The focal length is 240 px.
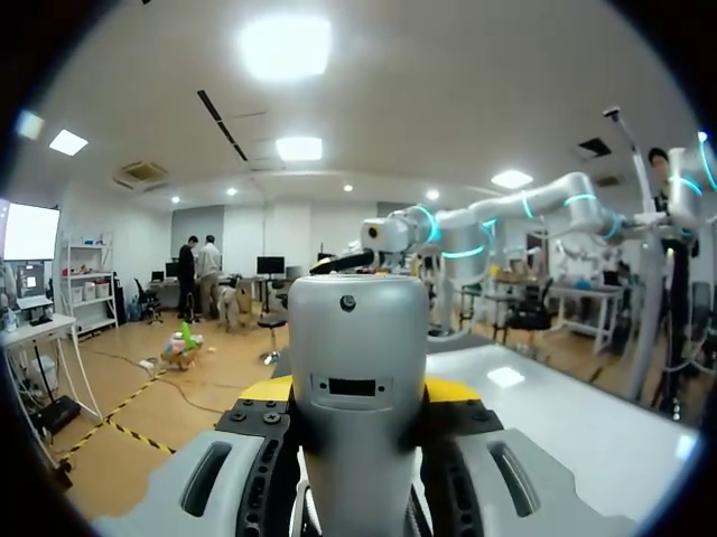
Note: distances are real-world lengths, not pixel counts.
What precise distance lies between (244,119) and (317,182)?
2169 mm

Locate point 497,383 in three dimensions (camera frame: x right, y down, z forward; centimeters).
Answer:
(29.0, 23.1, 41.7)

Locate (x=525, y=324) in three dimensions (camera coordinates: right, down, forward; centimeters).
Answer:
(167.9, 50.1, 201.1)

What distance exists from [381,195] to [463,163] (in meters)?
2.032

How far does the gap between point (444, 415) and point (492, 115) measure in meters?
2.872

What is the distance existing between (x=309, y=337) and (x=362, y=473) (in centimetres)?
6.2

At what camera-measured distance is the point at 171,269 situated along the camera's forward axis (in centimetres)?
408.6

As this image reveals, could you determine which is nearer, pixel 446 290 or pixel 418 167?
pixel 446 290

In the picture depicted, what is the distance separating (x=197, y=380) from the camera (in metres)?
1.607

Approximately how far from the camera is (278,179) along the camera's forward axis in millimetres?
3693

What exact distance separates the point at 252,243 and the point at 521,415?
209.90 inches

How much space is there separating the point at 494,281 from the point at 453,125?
127.86 inches

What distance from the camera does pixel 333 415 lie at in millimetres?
72

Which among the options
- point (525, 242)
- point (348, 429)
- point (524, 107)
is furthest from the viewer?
point (525, 242)

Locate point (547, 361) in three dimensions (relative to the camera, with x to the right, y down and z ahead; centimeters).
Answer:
(199.9, 93.1, 189.4)

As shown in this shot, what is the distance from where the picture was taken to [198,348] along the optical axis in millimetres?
1975

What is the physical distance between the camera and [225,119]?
182.1cm

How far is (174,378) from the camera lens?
4.997 ft

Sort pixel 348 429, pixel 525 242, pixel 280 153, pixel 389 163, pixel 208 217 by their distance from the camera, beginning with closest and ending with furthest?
1. pixel 348 429
2. pixel 280 153
3. pixel 389 163
4. pixel 208 217
5. pixel 525 242

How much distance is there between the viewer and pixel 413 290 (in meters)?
0.080

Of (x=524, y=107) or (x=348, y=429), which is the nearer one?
(x=348, y=429)

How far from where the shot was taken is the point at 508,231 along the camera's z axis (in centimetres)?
496.2

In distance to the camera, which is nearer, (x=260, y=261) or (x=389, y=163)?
(x=389, y=163)
